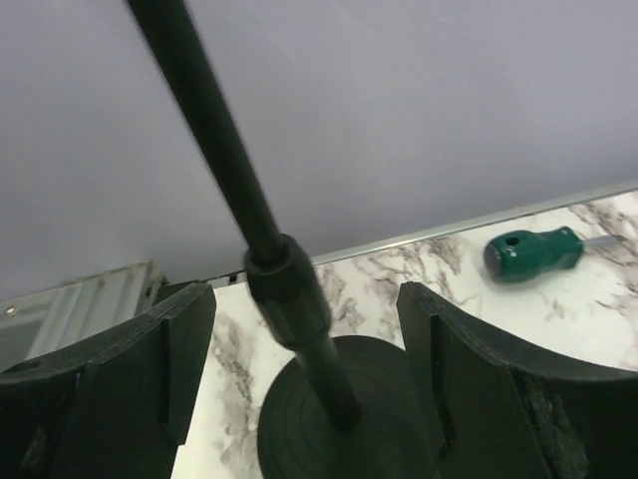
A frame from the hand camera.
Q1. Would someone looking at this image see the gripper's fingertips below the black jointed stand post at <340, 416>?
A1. no

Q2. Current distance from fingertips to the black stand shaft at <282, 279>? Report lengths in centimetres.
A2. 3

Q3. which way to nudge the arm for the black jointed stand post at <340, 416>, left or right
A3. right

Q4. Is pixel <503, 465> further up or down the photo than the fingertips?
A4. down

